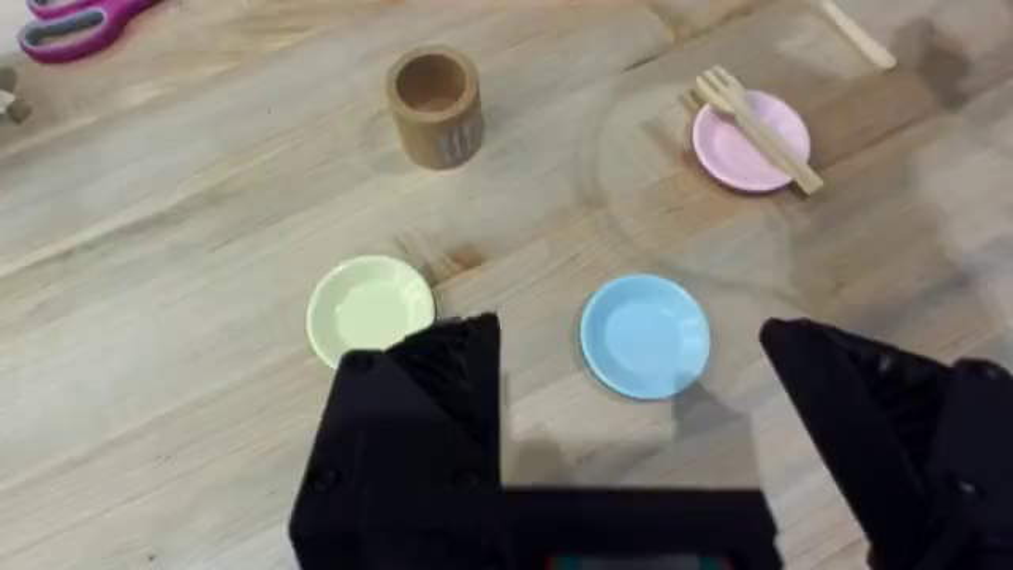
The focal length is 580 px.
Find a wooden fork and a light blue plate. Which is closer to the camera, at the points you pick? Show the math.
Wooden fork: pixel (719, 87), depth ≈ 40.1 cm
Light blue plate: pixel (644, 330), depth ≈ 36.2 cm
Depths: 36.2 < 40.1
Answer: light blue plate
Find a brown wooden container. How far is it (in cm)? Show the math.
Position in the image: (455, 132)
Edges: (427, 46), (443, 168)
Size in the image = √((443 - 427)² + (168 - 46)²) = 123 px
Actual size ≈ 7.8 cm
Distance = focal length × actual size / size in the image = 580 × 7.8 / 123 = 36.8 cm
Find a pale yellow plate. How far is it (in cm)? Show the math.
Position in the image: (371, 301)
Edges: (307, 334), (420, 277)
Size in the image = √((420 - 307)² + (334 - 277)²) = 127 px
Actual size ≈ 7.8 cm
Distance = focal length × actual size / size in the image = 580 × 7.8 / 127 = 35.6 cm
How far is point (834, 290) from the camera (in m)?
0.374
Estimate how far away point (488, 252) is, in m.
0.384
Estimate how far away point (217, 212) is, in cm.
39.5
